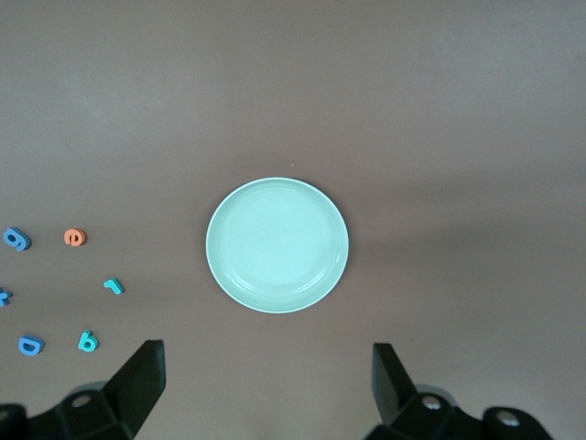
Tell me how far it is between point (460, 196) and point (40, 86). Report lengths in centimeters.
around 58.7 centimeters

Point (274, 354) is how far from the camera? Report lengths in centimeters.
around 56.5 centimeters

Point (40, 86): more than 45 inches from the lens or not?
no

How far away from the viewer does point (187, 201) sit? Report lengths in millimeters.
around 500 millimeters

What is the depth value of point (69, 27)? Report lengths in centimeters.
around 44.3 centimeters

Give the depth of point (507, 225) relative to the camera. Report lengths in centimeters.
around 51.1 centimeters

